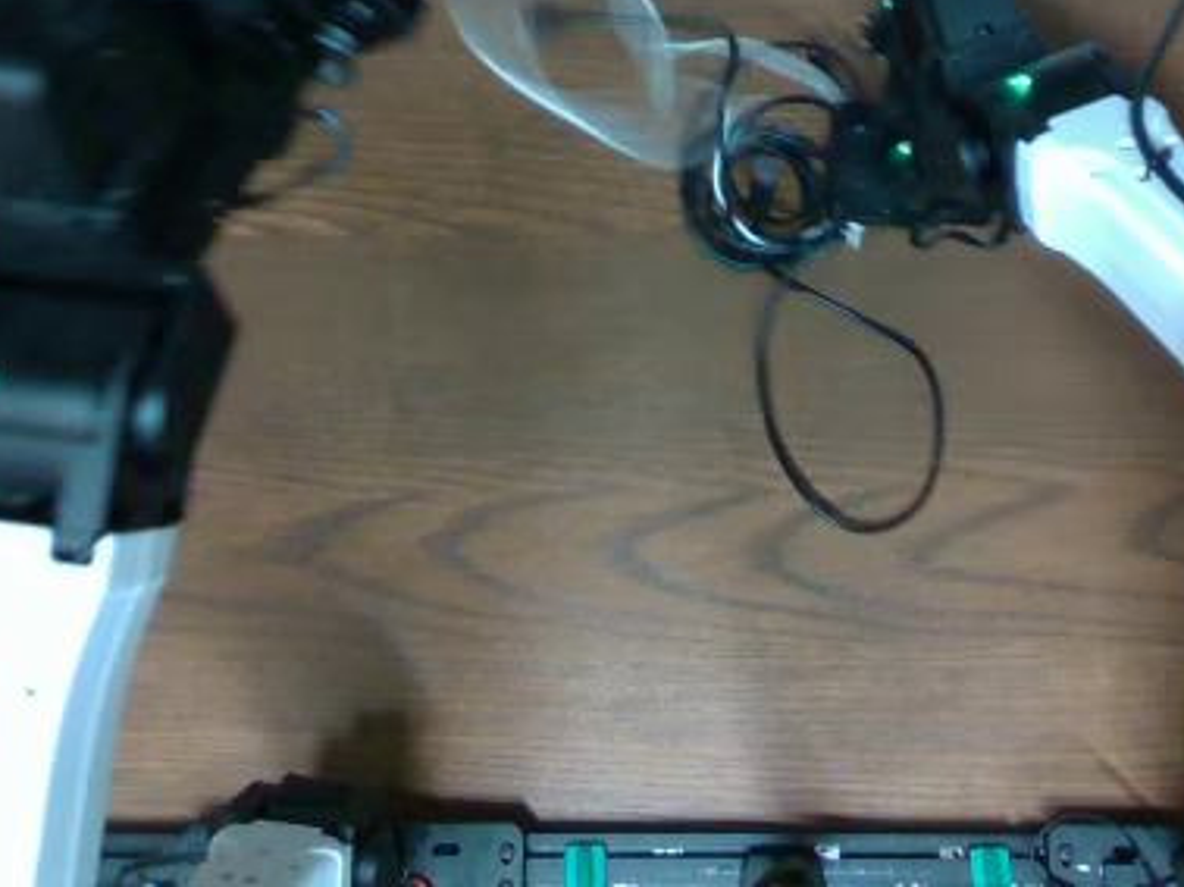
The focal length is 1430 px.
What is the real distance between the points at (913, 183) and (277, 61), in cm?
41.8
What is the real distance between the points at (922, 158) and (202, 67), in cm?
42.8
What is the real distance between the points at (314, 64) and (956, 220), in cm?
45.6
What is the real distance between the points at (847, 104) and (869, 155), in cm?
3.1
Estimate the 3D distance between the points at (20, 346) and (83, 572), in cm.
6.3
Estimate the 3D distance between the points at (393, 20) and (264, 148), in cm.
5.9
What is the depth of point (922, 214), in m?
0.823
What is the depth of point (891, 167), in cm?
79.5
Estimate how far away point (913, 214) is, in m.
0.821
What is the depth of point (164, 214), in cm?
41.9
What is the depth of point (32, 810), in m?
0.378
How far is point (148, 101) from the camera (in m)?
0.385
